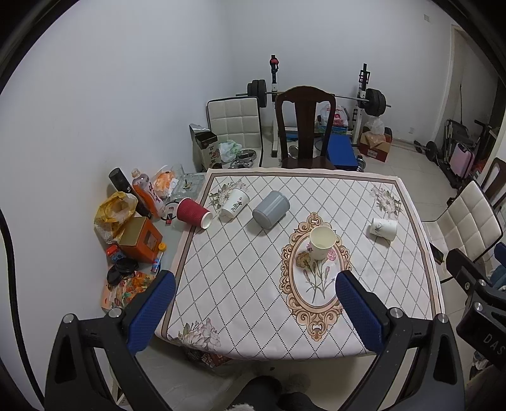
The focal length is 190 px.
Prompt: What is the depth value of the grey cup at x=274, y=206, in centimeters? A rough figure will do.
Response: 60 cm

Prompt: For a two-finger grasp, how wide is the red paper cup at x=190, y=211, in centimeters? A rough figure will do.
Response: 7 cm

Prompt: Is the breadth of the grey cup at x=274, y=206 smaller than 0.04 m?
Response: no

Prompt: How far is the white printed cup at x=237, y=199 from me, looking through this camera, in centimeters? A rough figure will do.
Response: 66 cm

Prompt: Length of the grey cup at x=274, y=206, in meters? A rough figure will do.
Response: 0.12 m

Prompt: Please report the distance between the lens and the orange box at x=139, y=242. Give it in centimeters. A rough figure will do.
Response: 52 cm

